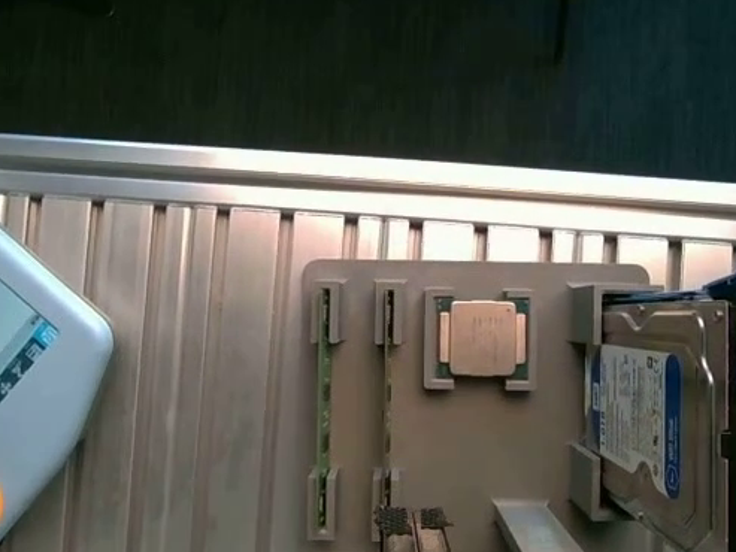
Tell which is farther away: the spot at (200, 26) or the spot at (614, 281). The spot at (200, 26).
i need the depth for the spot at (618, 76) 124 cm.
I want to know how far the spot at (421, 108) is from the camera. 124 cm.
